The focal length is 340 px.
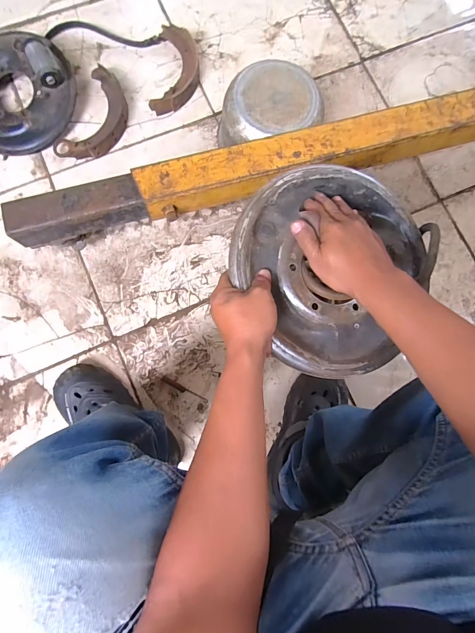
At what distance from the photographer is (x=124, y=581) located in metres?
0.235

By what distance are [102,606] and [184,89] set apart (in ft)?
2.904

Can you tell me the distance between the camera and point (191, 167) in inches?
23.04

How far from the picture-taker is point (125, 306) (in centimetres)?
71.3

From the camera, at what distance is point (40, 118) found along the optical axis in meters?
0.724

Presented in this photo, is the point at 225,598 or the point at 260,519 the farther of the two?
the point at 260,519

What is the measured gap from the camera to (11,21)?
2.597 ft

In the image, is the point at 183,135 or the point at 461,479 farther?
the point at 183,135

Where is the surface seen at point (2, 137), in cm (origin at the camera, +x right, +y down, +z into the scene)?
(-51.0, -38.9, 72.9)

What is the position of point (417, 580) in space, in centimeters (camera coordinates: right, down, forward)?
(17.3, 25.4, 32.2)

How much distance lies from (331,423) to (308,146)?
1.570 ft

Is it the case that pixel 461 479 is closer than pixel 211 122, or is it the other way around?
pixel 461 479

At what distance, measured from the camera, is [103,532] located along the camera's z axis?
23.5 cm

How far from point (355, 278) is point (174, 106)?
0.655 m

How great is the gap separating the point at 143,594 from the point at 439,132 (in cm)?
79.8

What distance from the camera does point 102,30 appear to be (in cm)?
80.5

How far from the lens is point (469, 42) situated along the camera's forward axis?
2.704ft

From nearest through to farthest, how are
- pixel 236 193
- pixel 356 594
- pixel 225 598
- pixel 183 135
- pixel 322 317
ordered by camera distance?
pixel 225 598, pixel 356 594, pixel 322 317, pixel 236 193, pixel 183 135

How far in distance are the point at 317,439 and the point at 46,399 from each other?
1.753ft

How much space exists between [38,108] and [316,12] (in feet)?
2.303

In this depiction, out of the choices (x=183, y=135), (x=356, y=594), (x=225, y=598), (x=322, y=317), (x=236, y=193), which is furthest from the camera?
(x=183, y=135)

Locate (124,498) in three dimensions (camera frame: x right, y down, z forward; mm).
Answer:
(-88, 142, 262)

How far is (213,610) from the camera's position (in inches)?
9.01
